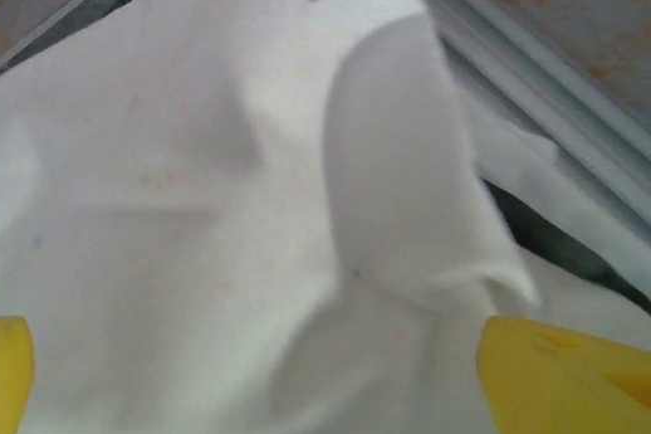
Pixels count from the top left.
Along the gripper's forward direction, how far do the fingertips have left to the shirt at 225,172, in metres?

0.047 m

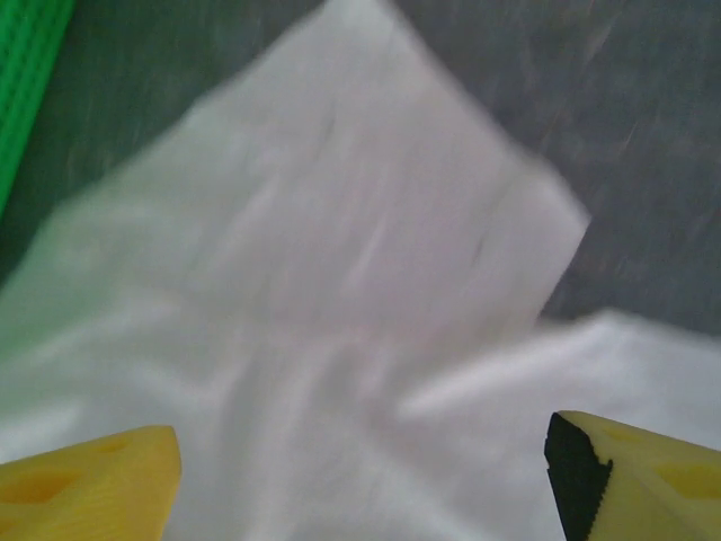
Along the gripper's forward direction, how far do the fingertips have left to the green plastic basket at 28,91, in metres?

0.143 m

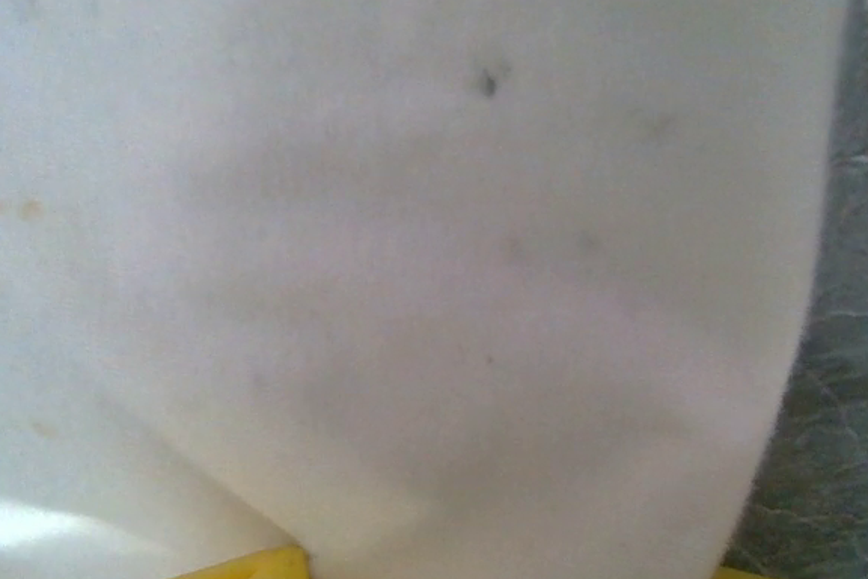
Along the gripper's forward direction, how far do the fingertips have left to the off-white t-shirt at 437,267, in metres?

0.008 m

